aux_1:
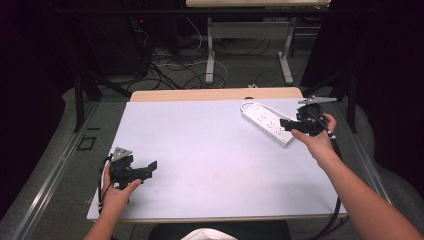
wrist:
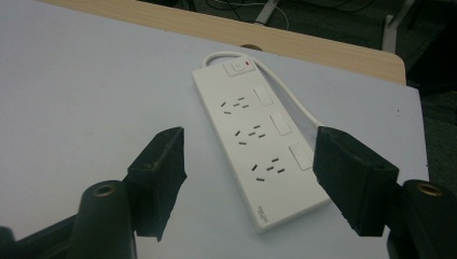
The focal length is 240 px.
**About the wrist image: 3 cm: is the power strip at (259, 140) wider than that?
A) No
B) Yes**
B)

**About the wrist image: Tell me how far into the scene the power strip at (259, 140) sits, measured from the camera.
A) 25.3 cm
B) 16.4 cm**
A)

